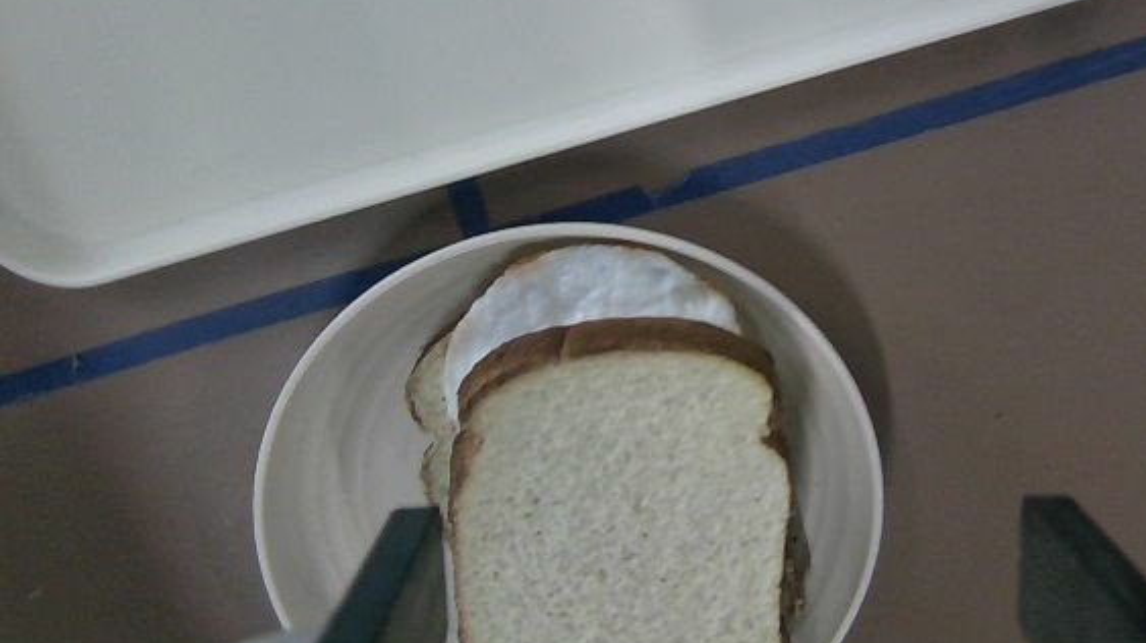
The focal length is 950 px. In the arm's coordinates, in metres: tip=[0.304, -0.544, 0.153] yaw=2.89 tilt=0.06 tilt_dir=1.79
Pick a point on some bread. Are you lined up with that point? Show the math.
Bread: pixel (621, 501)
Where the gripper would land: (688, 329)
Gap right in the picture ≈ -0.021 m
Gap up in the picture ≈ -0.056 m
Picture right, in the arm's axes = (cos(yaw), sin(yaw)) = (cos(2.89), sin(2.89)) = (-0.969, 0.249)
Picture up, in the arm's axes = (-sin(yaw), cos(yaw)) = (-0.249, -0.969)
Move = gap right · picture right + gap up · picture up = -0.021 · (-0.969, 0.249) + (-0.056) · (-0.249, -0.969) = (0.034, 0.049) m
New position = tip + move = (0.304, -0.544) + (0.034, 0.049) = (0.338, -0.495) m
Distance to move = √(0.034² + 0.049²) = 0.060 m
Lined up (within 0.02 m)? 0.060 ≥ 0.02, so no
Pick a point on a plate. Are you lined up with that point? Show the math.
Plate: pixel (340, 450)
Where the gripper would land: (688, 329)
Gap right in the picture ≈ -0.113 m
Gap up in the picture ≈ -0.053 m
Picture right, in the arm's axes = (cos(yaw), sin(yaw)) = (cos(2.89), sin(2.89)) = (-0.969, 0.249)
Picture up, in the arm's axes = (-sin(yaw), cos(yaw)) = (-0.249, -0.969)
Move = gap right · picture right + gap up · picture up = -0.113 · (-0.969, 0.249) + (-0.053) · (-0.249, -0.969) = (0.123, 0.023) m
New position = tip + move = (0.304, -0.544) + (0.123, 0.023) = (0.427, -0.521) m
Distance to move = √(0.123² + 0.023²) = 0.125 m
Lined up (within 0.02 m)? 0.125 ≥ 0.02, so no
